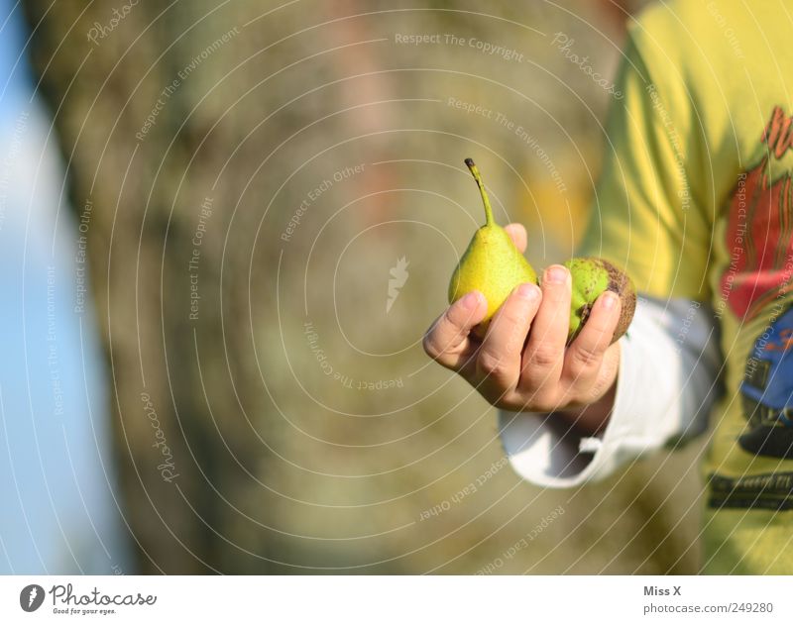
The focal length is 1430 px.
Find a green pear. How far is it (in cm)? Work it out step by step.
Position in the image: (489, 263)
Edge pixels: (469, 158), (483, 337)
Size in the image = sqrt((483 - 469)**2 + (337 - 158)**2) = 180 px
Actual size ~ 7.4 cm
Distance from the camera = focal length * actual size / size in the image = 1430 * 7.4 / 180 = 58.8 cm
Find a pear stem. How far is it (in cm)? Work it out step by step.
Position in the image: (481, 192)
Edge pixels: (470, 158), (492, 225)
Size in the image = sqrt((492 - 470)**2 + (225 - 158)**2) = 71 px
Actual size ~ 2.9 cm
Distance from the camera = focal length * actual size / size in the image = 1430 * 2.9 / 71 = 58.4 cm
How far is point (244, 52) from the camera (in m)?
0.872
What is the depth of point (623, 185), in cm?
71.9
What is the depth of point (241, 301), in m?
0.891
